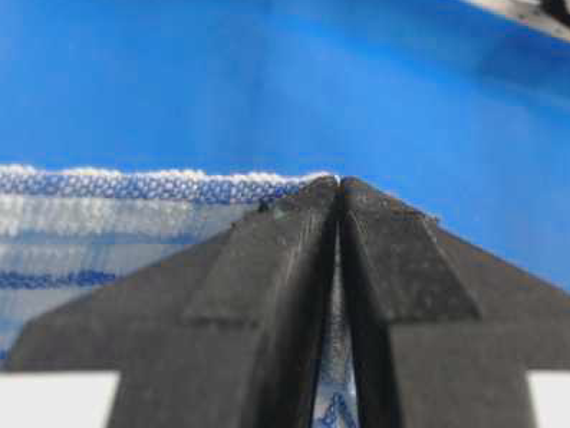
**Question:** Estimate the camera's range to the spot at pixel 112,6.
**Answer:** 42.1 centimetres

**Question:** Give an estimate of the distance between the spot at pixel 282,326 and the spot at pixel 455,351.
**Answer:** 2.5 centimetres

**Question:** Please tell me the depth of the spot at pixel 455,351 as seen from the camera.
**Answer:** 9.0 centimetres

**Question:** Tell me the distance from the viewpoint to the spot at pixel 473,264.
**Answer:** 11.2 centimetres

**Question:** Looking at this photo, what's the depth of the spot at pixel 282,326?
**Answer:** 10.8 centimetres

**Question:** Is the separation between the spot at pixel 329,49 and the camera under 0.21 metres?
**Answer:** no

